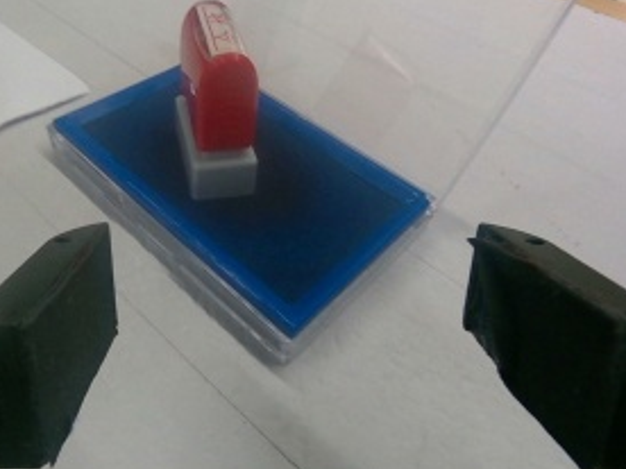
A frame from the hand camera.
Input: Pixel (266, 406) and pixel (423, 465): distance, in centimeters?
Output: 4.8
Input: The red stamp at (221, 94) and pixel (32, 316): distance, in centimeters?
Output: 10.3
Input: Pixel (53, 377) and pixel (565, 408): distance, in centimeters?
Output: 7.7
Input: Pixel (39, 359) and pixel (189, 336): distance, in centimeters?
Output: 9.6
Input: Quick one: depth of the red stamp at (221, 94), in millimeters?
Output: 149
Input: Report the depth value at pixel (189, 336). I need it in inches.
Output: 6.2
